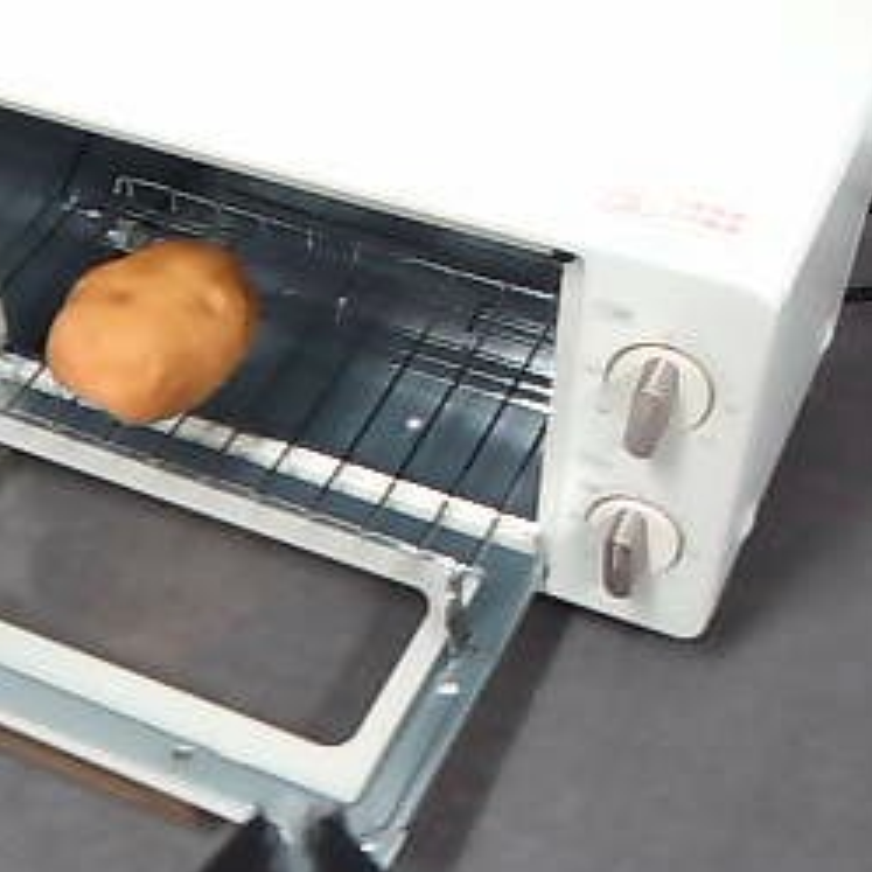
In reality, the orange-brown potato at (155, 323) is 6.9 centimetres wide.
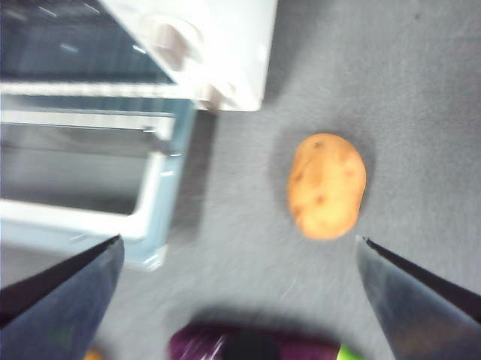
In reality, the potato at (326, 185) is 6.2 centimetres wide.
